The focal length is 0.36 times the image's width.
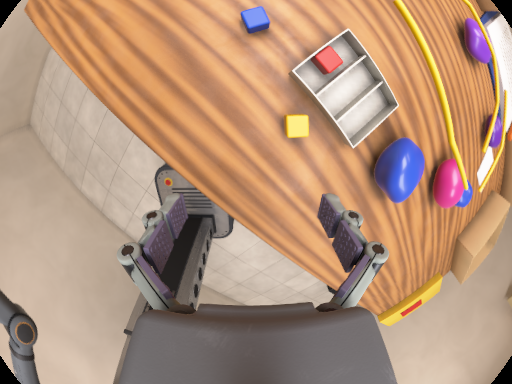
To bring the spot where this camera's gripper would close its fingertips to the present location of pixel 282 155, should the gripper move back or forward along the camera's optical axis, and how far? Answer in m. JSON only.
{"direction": "forward", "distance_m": 0.173}

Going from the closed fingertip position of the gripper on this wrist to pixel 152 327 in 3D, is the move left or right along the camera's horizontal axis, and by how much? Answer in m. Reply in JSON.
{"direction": "left", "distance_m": 0.026}

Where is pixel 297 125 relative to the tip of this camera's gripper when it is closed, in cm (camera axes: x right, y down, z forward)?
(6.6, -11.1, 12.1)

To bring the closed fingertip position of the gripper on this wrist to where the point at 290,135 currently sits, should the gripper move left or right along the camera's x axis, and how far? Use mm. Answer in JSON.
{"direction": "right", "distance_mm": 55}

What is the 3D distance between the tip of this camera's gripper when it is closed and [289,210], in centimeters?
23.9

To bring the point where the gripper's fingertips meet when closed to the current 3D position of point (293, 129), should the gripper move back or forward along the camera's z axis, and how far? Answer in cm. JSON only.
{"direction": "forward", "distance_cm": 12.4}

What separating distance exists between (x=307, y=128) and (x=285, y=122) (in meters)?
0.035

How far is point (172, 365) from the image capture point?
0.088ft

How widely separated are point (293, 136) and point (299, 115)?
3.4 cm

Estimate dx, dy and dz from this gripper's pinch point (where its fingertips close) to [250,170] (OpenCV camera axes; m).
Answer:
(-0.007, -0.049, 0.186)

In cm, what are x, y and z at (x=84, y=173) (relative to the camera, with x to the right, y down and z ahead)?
(-147.9, -16.0, 108.1)

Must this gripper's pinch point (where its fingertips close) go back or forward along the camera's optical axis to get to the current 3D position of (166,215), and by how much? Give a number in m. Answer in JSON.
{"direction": "back", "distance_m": 0.031}

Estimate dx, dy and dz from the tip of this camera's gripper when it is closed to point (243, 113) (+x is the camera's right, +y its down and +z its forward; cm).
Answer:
(-1.8, -13.8, 13.8)

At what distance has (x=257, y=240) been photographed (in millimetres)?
1384

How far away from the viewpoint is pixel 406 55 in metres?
0.203

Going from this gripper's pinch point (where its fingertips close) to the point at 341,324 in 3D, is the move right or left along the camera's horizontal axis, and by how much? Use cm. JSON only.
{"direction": "right", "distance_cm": 2.6}

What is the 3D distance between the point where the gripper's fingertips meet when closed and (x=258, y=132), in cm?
18.9

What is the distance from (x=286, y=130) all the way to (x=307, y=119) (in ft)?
0.122

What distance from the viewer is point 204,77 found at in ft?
0.809

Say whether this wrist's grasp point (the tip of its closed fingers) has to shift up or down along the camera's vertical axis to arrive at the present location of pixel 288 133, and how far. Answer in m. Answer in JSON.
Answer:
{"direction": "up", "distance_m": 0.100}
